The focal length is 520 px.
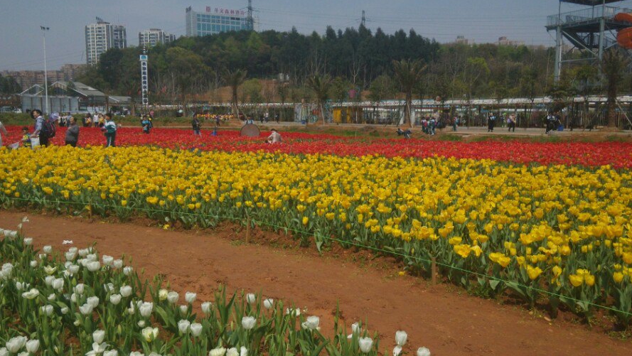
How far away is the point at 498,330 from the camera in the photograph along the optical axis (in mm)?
4390

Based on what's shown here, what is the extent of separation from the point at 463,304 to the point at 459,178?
565cm

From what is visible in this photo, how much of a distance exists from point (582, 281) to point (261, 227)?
4376 mm

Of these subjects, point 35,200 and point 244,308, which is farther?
point 35,200

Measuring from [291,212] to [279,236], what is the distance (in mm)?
378

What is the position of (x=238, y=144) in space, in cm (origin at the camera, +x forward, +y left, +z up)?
(1843, 273, 118)

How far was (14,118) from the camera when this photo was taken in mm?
48003

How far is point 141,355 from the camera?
272 centimetres

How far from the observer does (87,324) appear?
3540 millimetres

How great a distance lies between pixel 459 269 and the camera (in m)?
5.22

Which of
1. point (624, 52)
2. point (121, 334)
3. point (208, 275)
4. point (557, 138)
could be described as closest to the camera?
point (121, 334)

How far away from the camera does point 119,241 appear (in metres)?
7.16

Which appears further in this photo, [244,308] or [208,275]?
[208,275]

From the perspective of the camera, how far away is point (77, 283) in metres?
4.41

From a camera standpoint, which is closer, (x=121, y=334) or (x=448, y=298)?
(x=121, y=334)

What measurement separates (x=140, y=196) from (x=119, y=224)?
0.60 metres

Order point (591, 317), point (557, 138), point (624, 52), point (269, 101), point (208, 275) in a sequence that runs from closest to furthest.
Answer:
point (591, 317)
point (208, 275)
point (557, 138)
point (624, 52)
point (269, 101)

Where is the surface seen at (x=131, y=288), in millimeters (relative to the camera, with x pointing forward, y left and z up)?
(4058, 1428, -860)

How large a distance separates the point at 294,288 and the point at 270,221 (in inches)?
87.8

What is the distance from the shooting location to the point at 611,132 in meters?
26.5

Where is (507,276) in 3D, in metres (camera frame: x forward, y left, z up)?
(5.07, -1.88, -0.96)

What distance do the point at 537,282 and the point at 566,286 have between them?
16.9 inches

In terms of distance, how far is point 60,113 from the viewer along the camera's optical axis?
62.2 m
